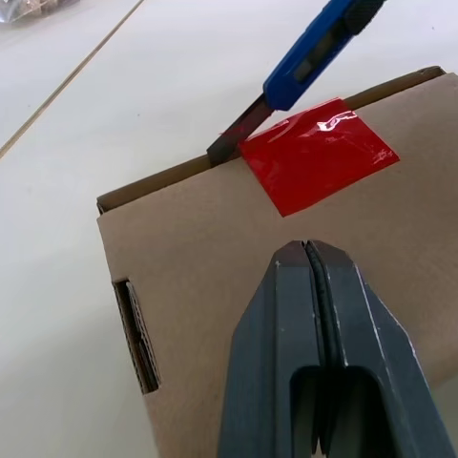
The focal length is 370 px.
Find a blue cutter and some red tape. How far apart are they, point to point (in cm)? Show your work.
Blue cutter: at (341, 21), depth ≈ 11.7 cm
Red tape: at (322, 150), depth ≈ 12.7 cm
Offset in the image plane ≈ 3.9 cm
Depth offset = 12.7 − 11.7 = 1.0 cm
Straight-line distance = √(offset in the image plane² + depth offset²) = √(3.9² + 1.0²) = 4.0 cm
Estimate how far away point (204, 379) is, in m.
0.088
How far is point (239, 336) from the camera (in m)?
0.065
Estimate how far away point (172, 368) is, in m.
0.090
